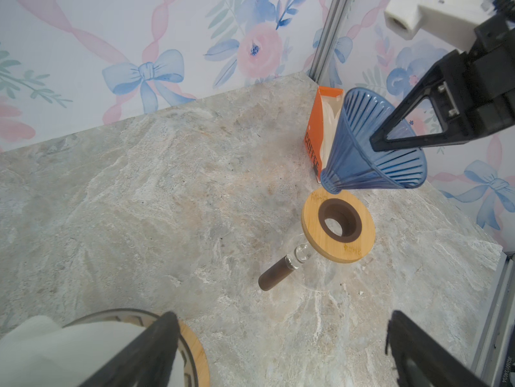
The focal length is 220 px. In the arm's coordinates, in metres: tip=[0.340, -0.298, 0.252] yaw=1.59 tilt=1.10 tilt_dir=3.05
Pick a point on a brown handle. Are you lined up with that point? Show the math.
Brown handle: at (276, 273)
Spot straight below the gripper: (242, 351)
Offset right in the image ≈ 0.030 m
Offset up in the image ≈ 0.075 m
Image right, in the arm's axes = (cos(yaw), sin(yaw)) = (cos(1.59), sin(1.59)) = (-0.019, 1.000)
Image up, in the arm's axes = (-sin(yaw), cos(yaw)) = (-1.000, -0.019)
Move = offset right × image right + offset up × image up = 0.030 × (-0.019, 1.000) + 0.075 × (-1.000, -0.019) = (-0.076, 0.029) m
Goal = tip + move = (0.340, -0.298) + (-0.076, 0.029) = (0.264, -0.269) m
Distance to move = √((-0.076)² + 0.029²) = 0.081 m
Lined up (within 0.02 m)? 0.081 ≥ 0.02, so no
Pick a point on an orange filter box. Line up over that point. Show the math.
Orange filter box: at (328, 100)
Spot straight below the gripper: (242, 351)
Offset right in the image ≈ 0.122 m
Offset up in the image ≈ 0.390 m
Image right, in the arm's axes = (cos(yaw), sin(yaw)) = (cos(1.59), sin(1.59)) = (-0.019, 1.000)
Image up, in the arm's axes = (-sin(yaw), cos(yaw)) = (-1.000, -0.019)
Move = offset right × image right + offset up × image up = 0.122 × (-0.019, 1.000) + 0.390 × (-1.000, -0.019) = (-0.392, 0.115) m
Goal = tip + move = (0.340, -0.298) + (-0.392, 0.115) = (-0.052, -0.183) m
Distance to move = √((-0.392)² + 0.115²) = 0.409 m
Already lined up (within 0.02 m)? 0.409 ≥ 0.02, so no
